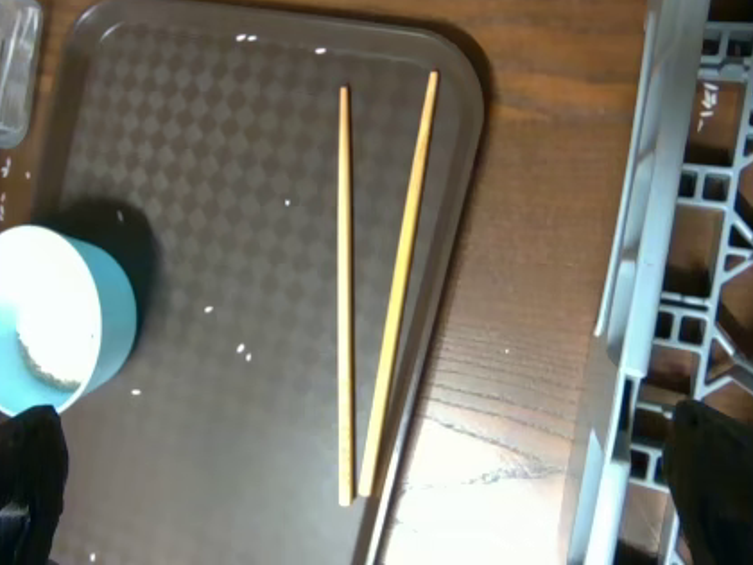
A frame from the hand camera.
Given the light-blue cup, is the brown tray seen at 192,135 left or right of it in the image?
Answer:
Right.
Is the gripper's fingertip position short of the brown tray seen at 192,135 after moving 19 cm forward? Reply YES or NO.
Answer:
YES.
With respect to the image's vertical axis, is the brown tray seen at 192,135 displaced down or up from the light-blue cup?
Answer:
Up.
